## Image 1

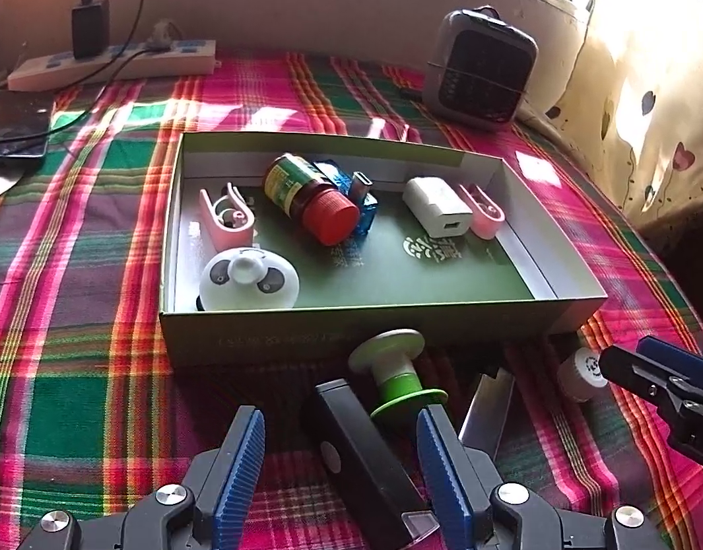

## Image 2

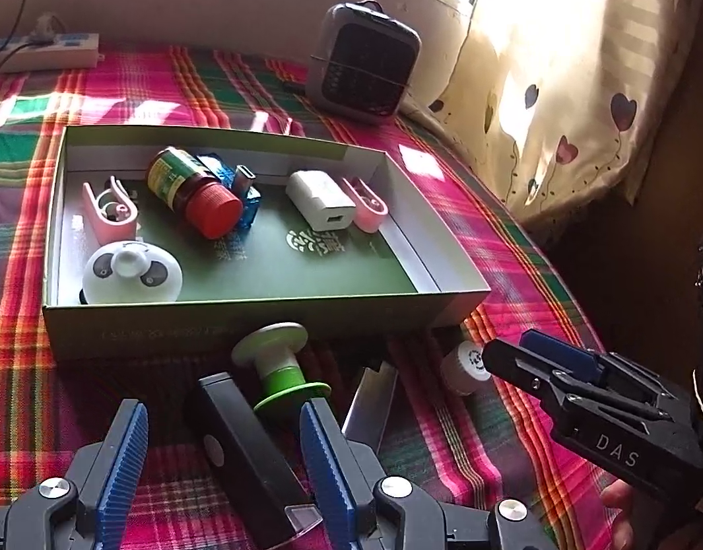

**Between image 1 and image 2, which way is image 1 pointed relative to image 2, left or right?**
left

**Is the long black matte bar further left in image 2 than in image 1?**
yes

